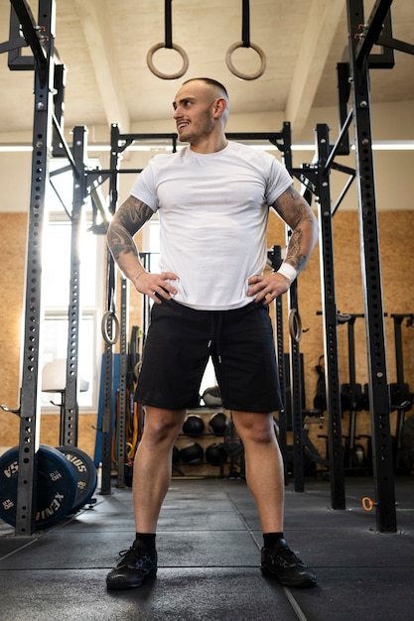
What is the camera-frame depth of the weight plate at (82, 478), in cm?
305.1
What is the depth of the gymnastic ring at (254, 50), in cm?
279.9
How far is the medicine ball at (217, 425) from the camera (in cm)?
659.4
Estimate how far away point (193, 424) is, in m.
6.551
